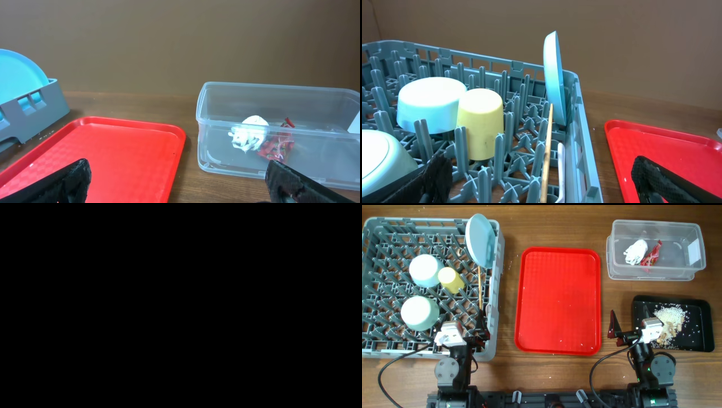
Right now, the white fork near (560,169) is 20.2 cm from the gripper tips.
